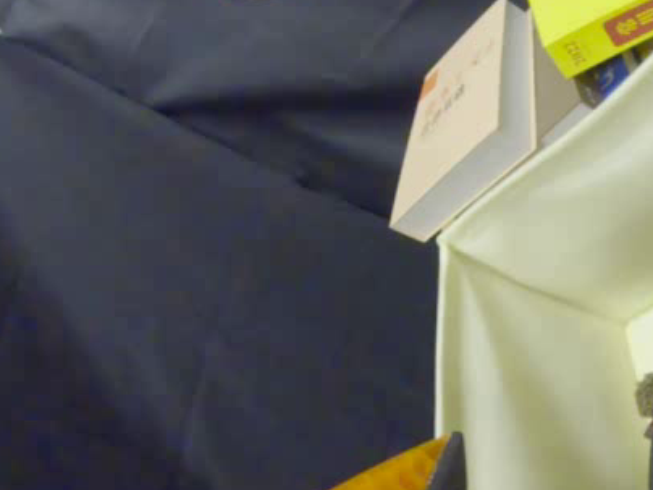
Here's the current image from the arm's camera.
In the actual world, the tan book @ (x=467, y=110) is how far from pixel (x=388, y=215)?
Answer:
About 60.4 centimeters.
Which object, pixel (x=388, y=215) or pixel (x=463, y=165), has more distance to the camera?
Answer:
Pixel (x=388, y=215).
What's the camera depth reading for the tan book @ (x=467, y=110)?
Answer:
About 42.8 centimeters.
Seen from the camera, which is farther off, pixel (x=186, y=201) or pixel (x=367, y=15)?
Answer:
Pixel (x=186, y=201).
Say the depth of pixel (x=296, y=217).
Answer:
About 95.8 centimeters.
